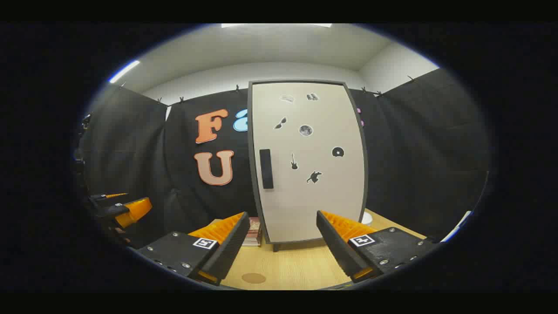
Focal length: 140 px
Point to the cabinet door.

(309, 161)

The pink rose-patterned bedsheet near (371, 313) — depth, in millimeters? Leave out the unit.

not in this picture

